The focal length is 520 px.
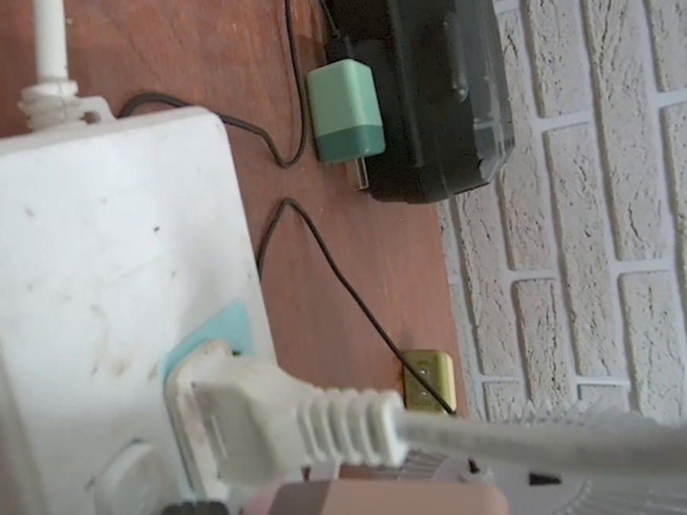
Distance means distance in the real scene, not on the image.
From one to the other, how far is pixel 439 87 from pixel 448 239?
0.40m

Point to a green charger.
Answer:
[344,108]

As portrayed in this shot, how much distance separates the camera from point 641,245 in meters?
0.63

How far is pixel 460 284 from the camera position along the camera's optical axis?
69.0 centimetres

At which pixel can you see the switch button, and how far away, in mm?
(128, 493), 88 mm

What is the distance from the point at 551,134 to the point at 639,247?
0.439 feet

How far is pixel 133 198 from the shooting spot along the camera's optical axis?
0.09 metres

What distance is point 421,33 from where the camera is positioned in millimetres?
290

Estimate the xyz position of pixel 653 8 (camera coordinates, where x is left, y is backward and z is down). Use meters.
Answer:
(-0.274, -0.569, -0.219)

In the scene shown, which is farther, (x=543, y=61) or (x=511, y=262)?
(x=511, y=262)

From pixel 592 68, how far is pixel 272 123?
0.48 meters

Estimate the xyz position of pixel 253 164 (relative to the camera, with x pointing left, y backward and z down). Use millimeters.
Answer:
(35, -199, -33)

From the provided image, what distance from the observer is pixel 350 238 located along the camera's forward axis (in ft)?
0.97

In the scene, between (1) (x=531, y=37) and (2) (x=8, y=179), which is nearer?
(2) (x=8, y=179)

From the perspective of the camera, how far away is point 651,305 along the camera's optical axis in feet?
2.09

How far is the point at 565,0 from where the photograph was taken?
0.58 m

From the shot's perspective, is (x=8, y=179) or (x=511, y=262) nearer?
(x=8, y=179)

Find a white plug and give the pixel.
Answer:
(236, 422)

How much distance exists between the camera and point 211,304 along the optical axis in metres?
0.11
